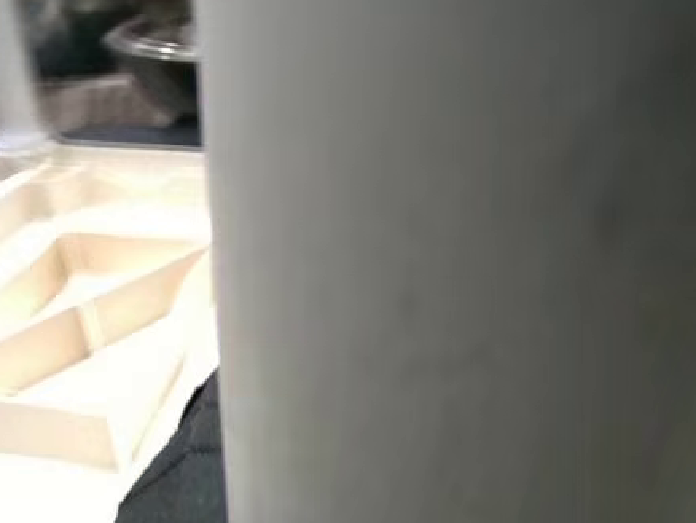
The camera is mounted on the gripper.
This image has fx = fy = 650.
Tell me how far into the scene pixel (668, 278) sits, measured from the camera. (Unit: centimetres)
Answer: 4.6 centimetres
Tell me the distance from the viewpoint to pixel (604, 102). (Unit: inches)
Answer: 1.7 inches
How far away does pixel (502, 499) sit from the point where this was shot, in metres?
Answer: 0.052 metres
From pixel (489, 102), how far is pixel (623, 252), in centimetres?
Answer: 1.4 centimetres
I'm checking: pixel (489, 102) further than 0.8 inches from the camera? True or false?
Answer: true
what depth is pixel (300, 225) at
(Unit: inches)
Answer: 2.0 inches
